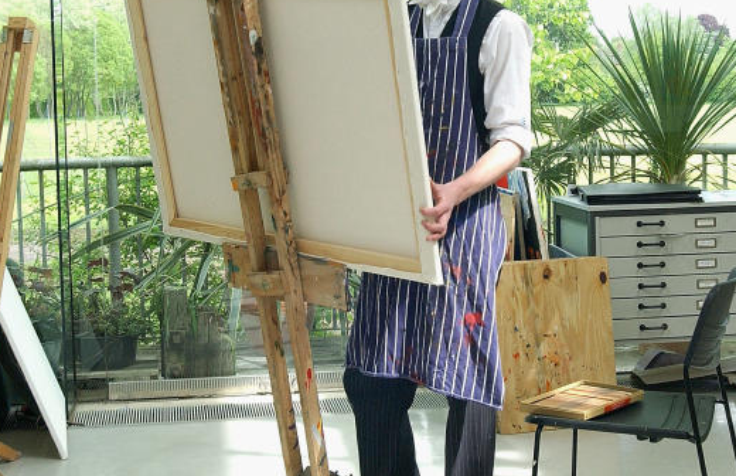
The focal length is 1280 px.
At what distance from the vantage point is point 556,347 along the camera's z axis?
4.29m

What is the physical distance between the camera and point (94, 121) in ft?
15.8

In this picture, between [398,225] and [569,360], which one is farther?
[569,360]

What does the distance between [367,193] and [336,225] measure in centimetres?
13

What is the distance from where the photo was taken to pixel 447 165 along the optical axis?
282 cm

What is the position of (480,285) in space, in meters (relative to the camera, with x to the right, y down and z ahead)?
(0.25, 0.10, 2.83)

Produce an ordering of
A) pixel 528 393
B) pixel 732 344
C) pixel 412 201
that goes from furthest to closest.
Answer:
pixel 732 344, pixel 528 393, pixel 412 201

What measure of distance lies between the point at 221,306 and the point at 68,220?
657 millimetres

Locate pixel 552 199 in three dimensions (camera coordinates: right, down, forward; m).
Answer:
(0.72, -0.15, 4.97)

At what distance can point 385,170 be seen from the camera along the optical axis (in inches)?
101

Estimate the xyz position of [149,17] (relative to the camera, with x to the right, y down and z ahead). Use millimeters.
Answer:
(-492, -497, 2895)

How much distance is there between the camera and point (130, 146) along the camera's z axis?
4.88 metres

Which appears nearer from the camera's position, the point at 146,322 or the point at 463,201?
the point at 463,201

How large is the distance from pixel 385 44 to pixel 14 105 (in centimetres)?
182

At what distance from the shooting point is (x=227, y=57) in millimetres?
2604

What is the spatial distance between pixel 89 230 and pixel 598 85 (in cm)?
204

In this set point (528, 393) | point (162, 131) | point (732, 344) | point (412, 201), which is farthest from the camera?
point (732, 344)

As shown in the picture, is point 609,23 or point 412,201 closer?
point 412,201

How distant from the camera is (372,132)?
2552 mm

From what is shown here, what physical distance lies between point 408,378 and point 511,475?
111 centimetres

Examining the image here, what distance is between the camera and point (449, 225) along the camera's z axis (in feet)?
9.23

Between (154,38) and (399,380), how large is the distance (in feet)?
3.16

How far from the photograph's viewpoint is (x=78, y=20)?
4780 mm
